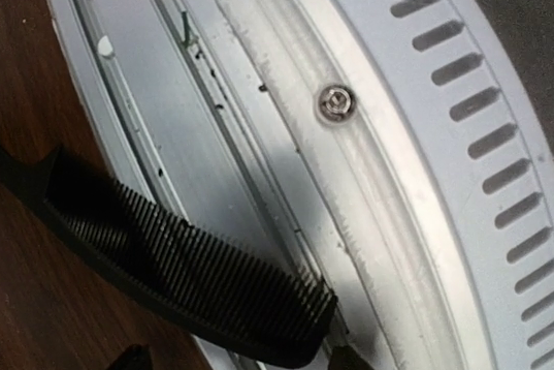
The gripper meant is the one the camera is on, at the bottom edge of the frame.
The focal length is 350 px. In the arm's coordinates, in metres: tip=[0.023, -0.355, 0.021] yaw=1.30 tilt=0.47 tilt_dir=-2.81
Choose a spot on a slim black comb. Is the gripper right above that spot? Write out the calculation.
Slim black comb: at (267, 314)
Going straight down, the gripper lands at: (246, 354)
Gap right in the image ≈ 0.005 m
Gap up in the image ≈ 0.014 m
Image right, in the arm's axes = (cos(yaw), sin(yaw)) = (cos(1.30), sin(1.30)) = (0.267, 0.964)
Image up, in the arm's axes = (-sin(yaw), cos(yaw)) = (-0.964, 0.267)
Move = gap right × image right + gap up × image up = 0.005 × (0.267, 0.964) + 0.014 × (-0.964, 0.267) = (-0.012, 0.009) m
New position = tip + move = (0.023, -0.355) + (-0.012, 0.009) = (0.011, -0.346) m
Distance to move = √((-0.012)² + 0.009²) = 0.015 m
Lined up (within 0.02 m)? 0.015 < 0.02, so yes
